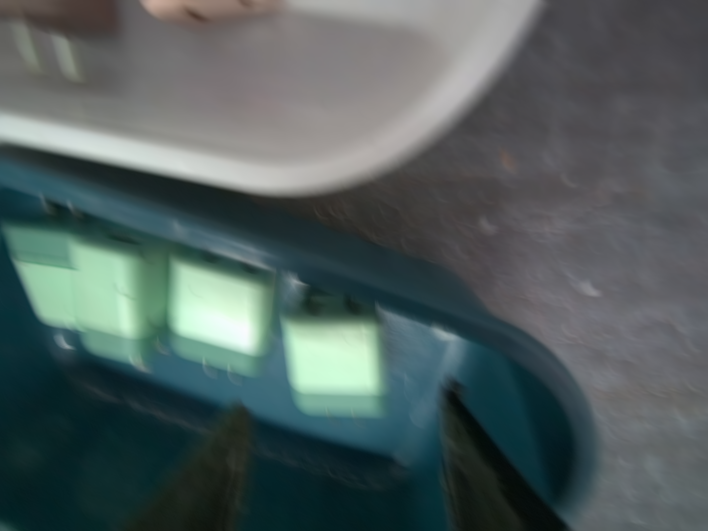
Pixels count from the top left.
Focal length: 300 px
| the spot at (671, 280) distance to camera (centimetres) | 13 |
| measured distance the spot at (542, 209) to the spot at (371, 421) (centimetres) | 13 |
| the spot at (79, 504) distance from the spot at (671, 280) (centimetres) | 27 |
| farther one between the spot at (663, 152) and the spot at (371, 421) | spot at (371, 421) |
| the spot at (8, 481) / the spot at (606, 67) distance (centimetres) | 29 |
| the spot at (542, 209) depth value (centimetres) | 12 |
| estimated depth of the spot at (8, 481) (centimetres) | 13 |
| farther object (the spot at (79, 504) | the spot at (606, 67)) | spot at (79, 504) |
